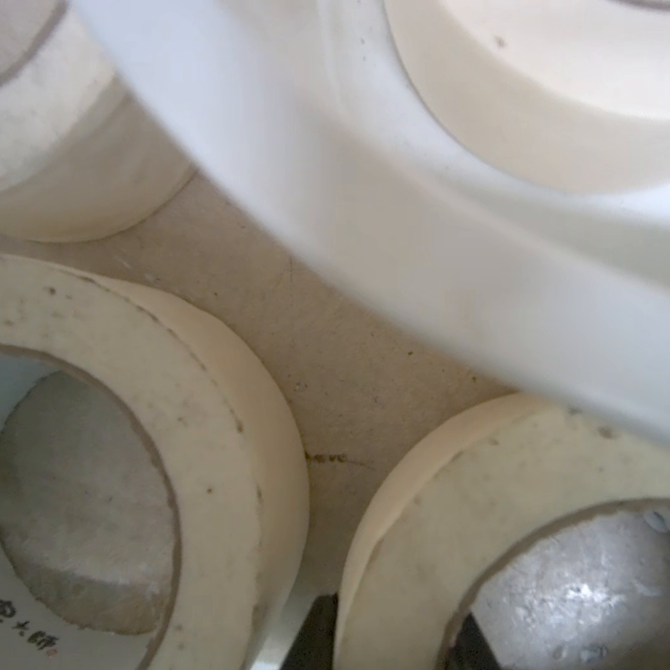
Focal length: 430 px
If the top roll at (596, 94) slid sideways at a constant speed, which way, left or right, would get it out of the photo later? -> left
If you were moving the top roll at (596, 94) instead, would you move it right or left, as the camera sees it, to put it dead centre? -> left
From the wrist camera's view, which side of the larger-looking roll at (36, 156) faces away from the gripper: right or left? -> left
